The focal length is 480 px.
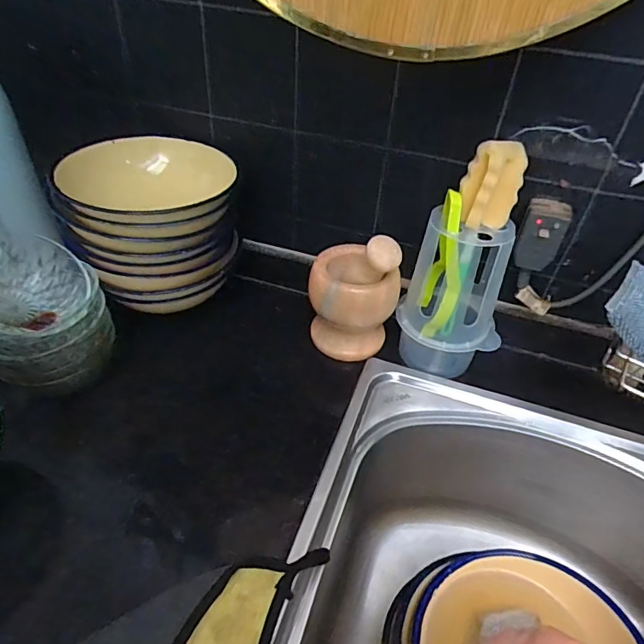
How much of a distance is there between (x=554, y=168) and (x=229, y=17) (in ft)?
1.21

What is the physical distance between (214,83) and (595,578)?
0.74m

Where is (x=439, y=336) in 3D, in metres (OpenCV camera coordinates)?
(0.137, 0.017, 0.555)

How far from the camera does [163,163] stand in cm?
55.6

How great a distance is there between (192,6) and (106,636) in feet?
1.91

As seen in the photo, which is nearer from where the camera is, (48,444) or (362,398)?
(48,444)

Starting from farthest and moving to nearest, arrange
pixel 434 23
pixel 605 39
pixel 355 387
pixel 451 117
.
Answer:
pixel 355 387
pixel 451 117
pixel 605 39
pixel 434 23

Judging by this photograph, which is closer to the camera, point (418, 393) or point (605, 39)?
point (605, 39)

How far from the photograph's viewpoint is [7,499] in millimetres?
395

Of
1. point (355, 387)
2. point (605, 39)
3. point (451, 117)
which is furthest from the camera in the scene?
point (355, 387)

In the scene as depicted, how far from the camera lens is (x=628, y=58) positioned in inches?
16.18

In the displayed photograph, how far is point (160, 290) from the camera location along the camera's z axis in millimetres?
521

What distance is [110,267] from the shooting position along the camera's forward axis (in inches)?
19.70

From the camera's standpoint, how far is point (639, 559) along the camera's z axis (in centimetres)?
54.3

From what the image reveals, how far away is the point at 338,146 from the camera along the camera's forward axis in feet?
1.81

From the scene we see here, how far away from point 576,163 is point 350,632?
1.767 feet

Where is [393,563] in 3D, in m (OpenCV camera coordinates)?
(0.087, 0.292, 0.574)

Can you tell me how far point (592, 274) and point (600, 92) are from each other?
194 millimetres

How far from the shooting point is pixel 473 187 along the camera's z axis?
45.4 centimetres

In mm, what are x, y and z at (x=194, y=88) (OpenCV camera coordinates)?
(-153, -281, 571)

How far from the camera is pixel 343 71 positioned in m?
0.50

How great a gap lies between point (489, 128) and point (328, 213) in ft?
0.70

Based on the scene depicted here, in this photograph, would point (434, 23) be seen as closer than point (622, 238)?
Yes
